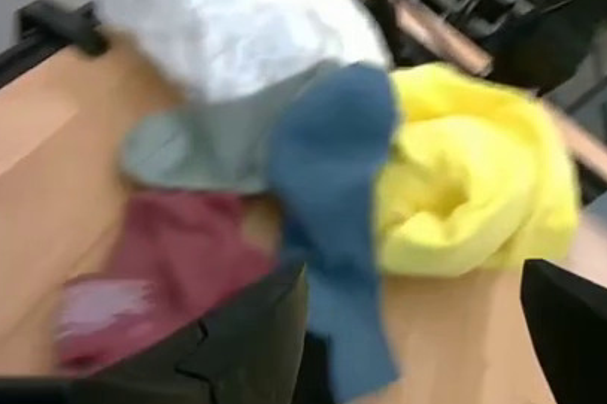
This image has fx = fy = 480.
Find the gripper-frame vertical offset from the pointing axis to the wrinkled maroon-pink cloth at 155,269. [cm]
down 8.0

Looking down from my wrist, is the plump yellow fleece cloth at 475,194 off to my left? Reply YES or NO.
NO.

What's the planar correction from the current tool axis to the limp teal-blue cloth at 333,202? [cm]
left 3.3, then down 6.5

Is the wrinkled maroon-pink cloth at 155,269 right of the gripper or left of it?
left

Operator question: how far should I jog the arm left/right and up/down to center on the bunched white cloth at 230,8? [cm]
left 10.6, then up 6.1

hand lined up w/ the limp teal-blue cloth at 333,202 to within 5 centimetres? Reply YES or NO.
NO.

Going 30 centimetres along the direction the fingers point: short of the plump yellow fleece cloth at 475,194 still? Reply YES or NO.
NO.

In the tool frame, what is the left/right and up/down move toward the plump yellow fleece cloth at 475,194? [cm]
right 6.9, then down 6.7

